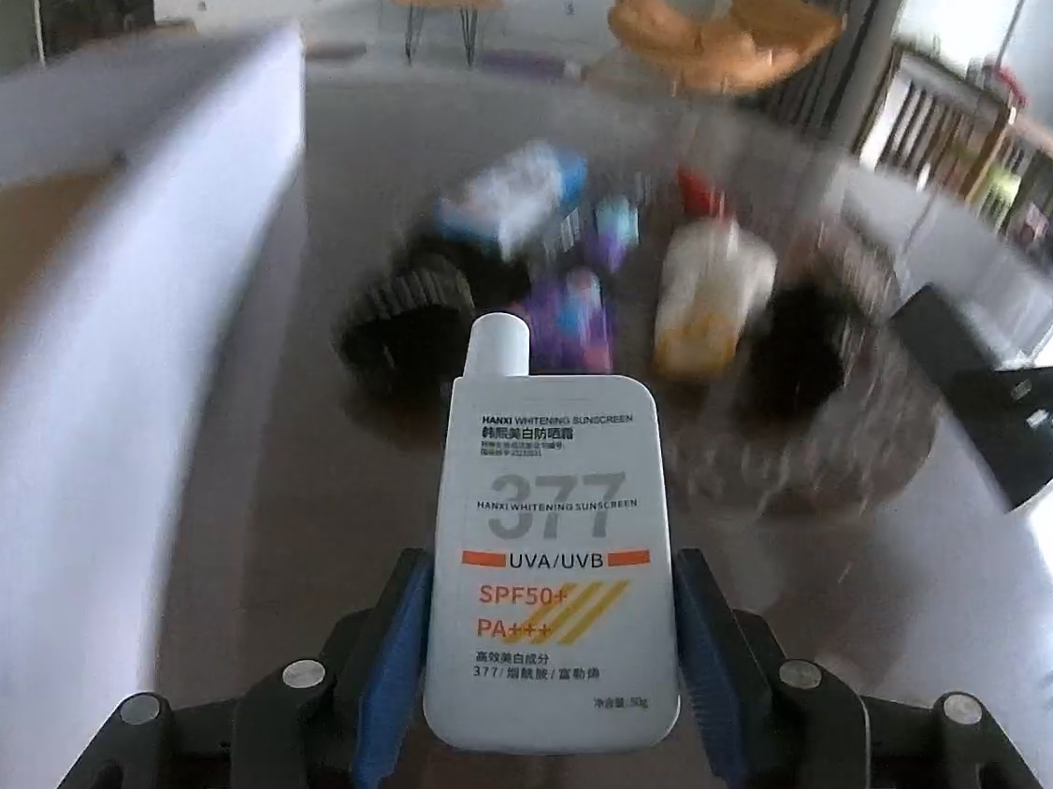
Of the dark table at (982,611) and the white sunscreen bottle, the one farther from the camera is the dark table.
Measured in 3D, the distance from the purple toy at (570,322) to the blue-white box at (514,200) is 10.8cm.
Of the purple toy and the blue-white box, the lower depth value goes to the purple toy.
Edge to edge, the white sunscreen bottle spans 4.7cm.
